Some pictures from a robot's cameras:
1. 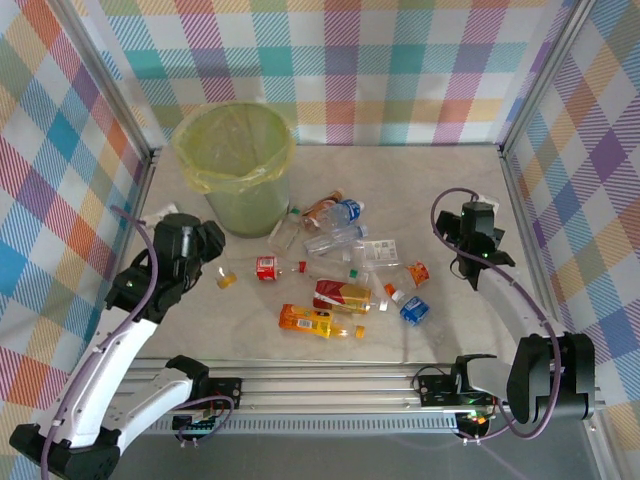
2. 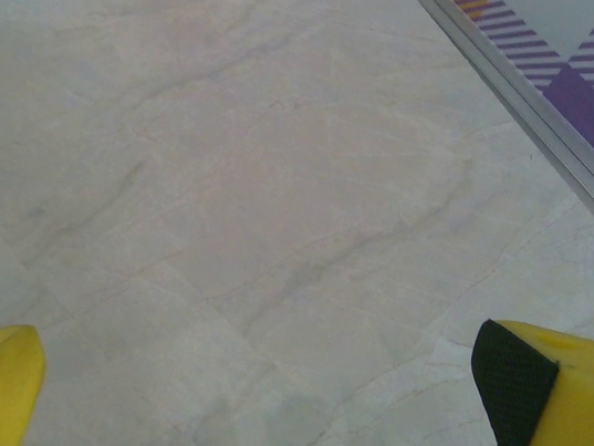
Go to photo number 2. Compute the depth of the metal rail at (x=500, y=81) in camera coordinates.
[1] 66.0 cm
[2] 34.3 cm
[2]

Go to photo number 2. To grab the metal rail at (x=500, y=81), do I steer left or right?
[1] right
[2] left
[1]

